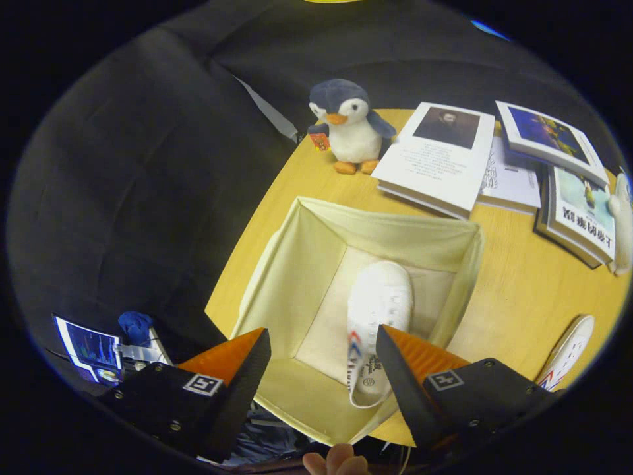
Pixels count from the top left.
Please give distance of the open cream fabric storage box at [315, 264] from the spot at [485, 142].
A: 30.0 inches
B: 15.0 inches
B
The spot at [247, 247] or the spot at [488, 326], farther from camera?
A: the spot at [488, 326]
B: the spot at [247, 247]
B
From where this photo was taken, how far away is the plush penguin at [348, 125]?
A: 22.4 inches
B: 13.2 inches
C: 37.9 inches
B
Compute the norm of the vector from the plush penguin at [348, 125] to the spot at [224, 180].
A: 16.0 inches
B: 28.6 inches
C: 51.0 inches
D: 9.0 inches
B
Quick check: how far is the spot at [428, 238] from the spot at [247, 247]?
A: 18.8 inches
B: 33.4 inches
A
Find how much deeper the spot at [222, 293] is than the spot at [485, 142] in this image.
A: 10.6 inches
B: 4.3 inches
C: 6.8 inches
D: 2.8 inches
A
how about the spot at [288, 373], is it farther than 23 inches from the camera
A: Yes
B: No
B
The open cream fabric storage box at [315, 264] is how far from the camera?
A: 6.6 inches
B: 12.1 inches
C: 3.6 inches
B
